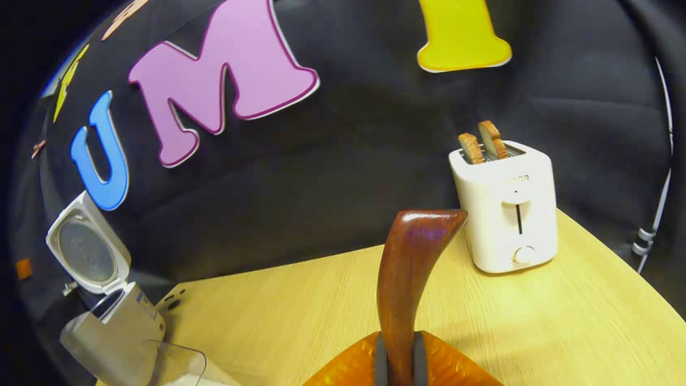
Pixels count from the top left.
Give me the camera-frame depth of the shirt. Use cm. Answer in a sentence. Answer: I'd need a view that shows the shirt, and this one doesn't.
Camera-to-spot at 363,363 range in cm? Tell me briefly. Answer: It's roughly 9.4 cm from the lens.
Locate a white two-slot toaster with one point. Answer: 505,205
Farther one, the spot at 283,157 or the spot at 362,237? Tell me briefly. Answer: The spot at 362,237.
